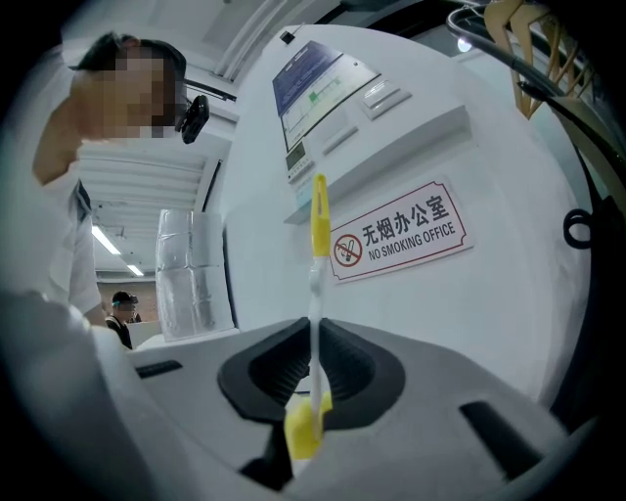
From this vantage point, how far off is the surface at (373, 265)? 25.5 cm.
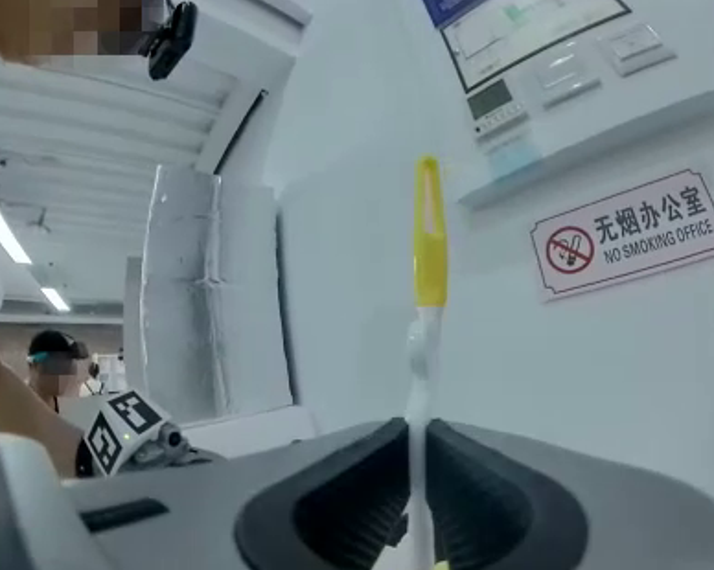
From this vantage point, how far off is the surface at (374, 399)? 55.4 cm.
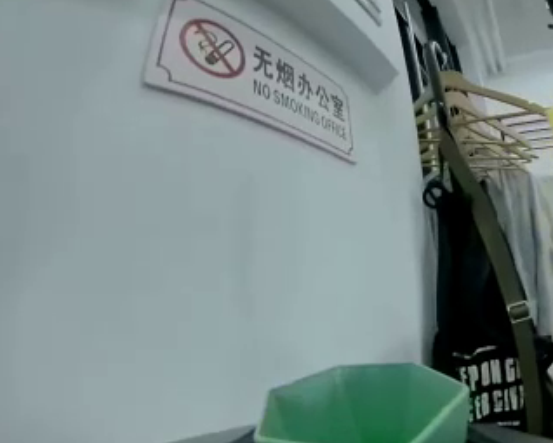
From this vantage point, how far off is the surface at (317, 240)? 26.9 cm.
